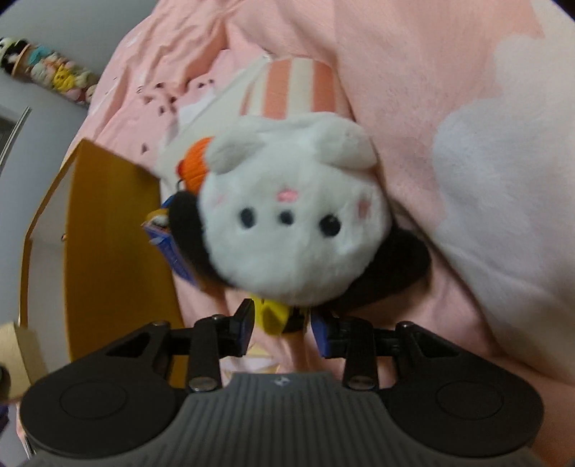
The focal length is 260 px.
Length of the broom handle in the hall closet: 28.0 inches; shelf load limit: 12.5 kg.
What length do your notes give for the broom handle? 28.0 inches
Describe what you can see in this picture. A white plush animal with a round face and pink cheeks lies on pink patterned fabric among other small items, beside an open brown-sided box, with two black gripper fingers in the foreground.
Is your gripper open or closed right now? My gripper is open, with a gap between its two black fingers.
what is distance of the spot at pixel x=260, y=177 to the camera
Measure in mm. The z-distance from the camera to the spot at pixel x=260, y=177 is 87 mm.
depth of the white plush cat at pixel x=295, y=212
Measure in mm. Seen from the camera, the white plush cat at pixel x=295, y=212 lies at a depth of 84 mm.
